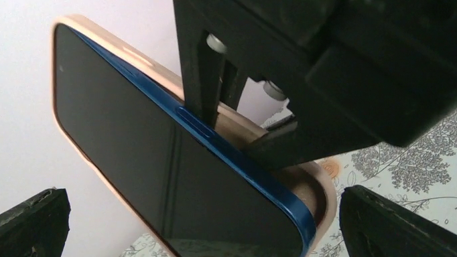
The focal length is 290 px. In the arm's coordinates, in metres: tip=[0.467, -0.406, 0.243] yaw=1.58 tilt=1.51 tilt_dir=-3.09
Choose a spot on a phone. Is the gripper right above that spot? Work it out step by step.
Phone: pixel (199, 192)
Going straight down, the gripper lands at: (225, 228)
Gap right in the image ≈ -0.006 m
Gap up in the image ≈ 0.011 m
Image right, in the arm's axes = (cos(yaw), sin(yaw)) = (cos(1.58), sin(1.58)) = (-0.009, 1.000)
Image up, in the arm's axes = (-sin(yaw), cos(yaw)) = (-1.000, -0.009)
Move = gap right · image right + gap up · image up = -0.006 · (-0.009, 1.000) + 0.011 · (-1.000, -0.009) = (-0.011, -0.006) m
New position = tip + move = (0.467, -0.406) + (-0.011, -0.006) = (0.456, -0.412) m
Length of the move = √((-0.011)² + (-0.006)²) = 0.013 m
Lined up (within 0.02 m)? 0.013 < 0.02, so yes
